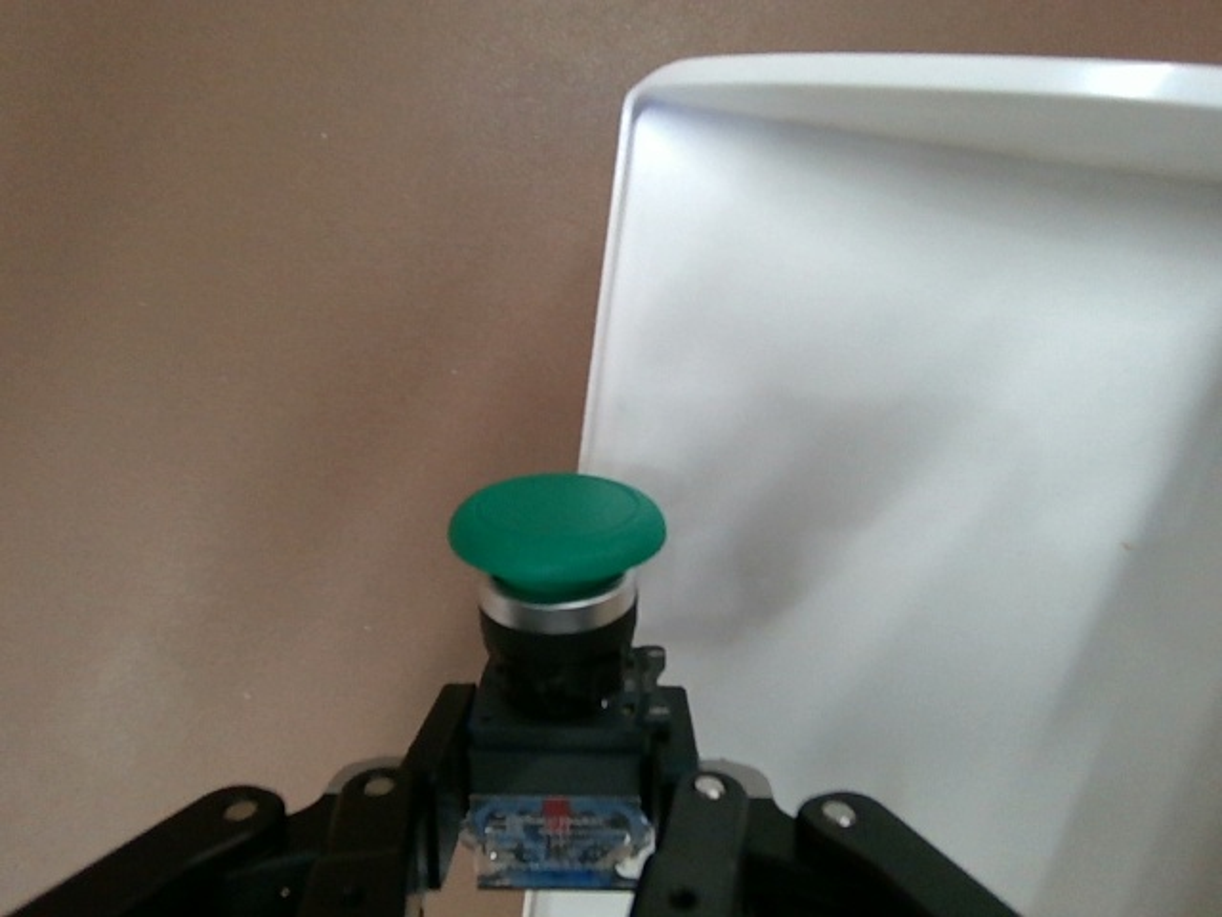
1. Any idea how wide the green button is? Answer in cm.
3.7 cm
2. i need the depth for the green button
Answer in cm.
12.6 cm
